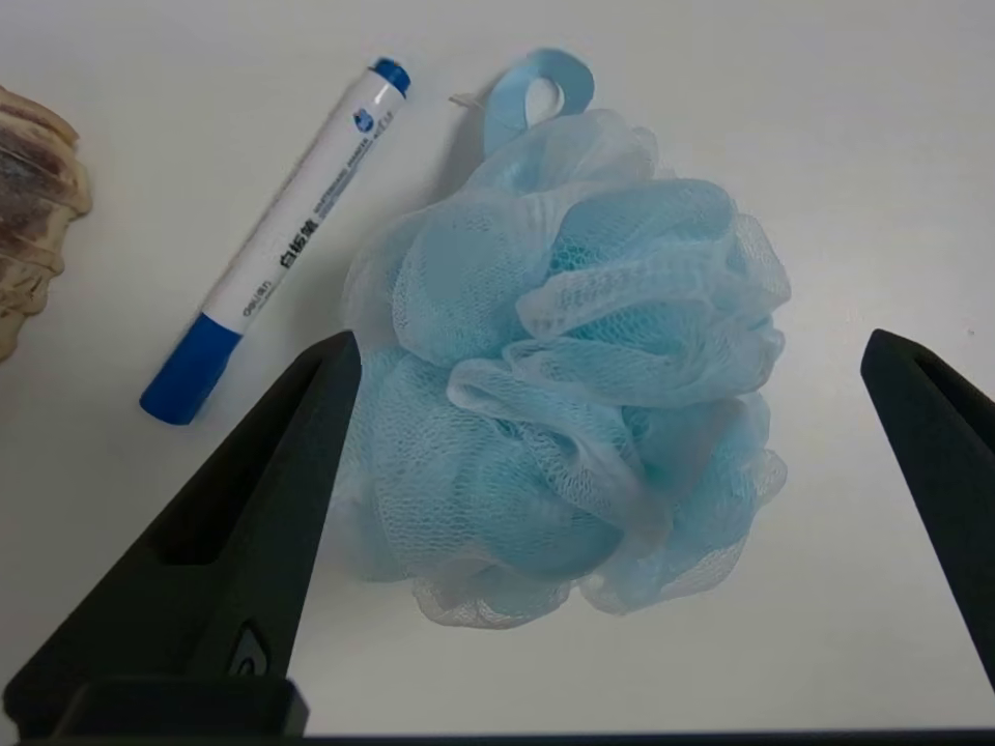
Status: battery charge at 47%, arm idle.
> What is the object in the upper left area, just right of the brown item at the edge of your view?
It is a whiteboard marker.
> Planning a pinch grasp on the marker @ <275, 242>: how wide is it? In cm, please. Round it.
2 centimeters
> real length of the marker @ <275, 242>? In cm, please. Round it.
16 centimeters
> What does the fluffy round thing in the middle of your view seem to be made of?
It seems to be made of soft plastic mesh netting.
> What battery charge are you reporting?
47%
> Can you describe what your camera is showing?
I see a few items lying on a pale, smooth surface between my two dark gripper fingers, including a light blue mesh bath pouf, a blue and white marker, and a brownish ridged object partly cut off at the edge.
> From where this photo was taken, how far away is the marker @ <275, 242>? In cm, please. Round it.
25 centimeters
